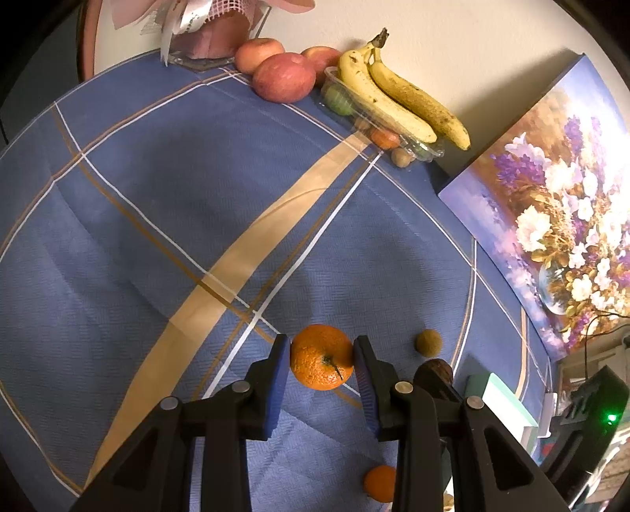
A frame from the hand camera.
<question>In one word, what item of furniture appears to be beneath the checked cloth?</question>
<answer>Table</answer>
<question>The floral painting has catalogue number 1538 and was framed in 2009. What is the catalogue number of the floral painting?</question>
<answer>1538</answer>
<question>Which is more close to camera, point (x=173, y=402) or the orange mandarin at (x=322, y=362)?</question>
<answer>point (x=173, y=402)</answer>
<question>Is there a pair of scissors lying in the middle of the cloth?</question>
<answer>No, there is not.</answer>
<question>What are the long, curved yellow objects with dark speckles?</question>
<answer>Bananas</answer>
